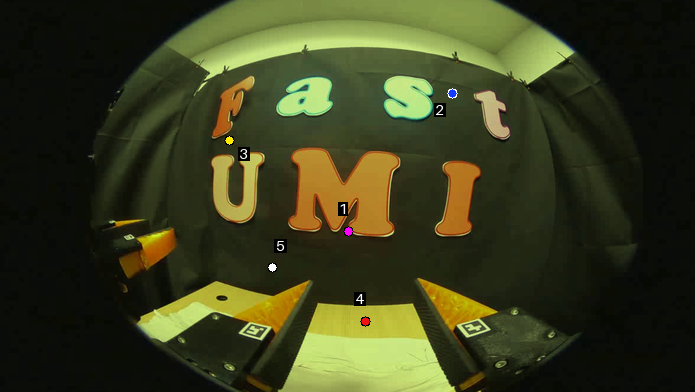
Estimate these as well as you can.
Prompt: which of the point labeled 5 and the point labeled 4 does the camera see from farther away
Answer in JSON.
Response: {"answer": "point labeled 5"}

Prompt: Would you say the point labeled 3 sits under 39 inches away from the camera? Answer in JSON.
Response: {"answer": true}

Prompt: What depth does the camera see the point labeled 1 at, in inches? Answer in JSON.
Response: {"answer_in": 23.2}

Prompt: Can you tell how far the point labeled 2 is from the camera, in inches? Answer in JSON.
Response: {"answer_in": 21.8}

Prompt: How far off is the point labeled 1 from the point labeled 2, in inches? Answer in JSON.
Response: {"answer_in": 28.1}

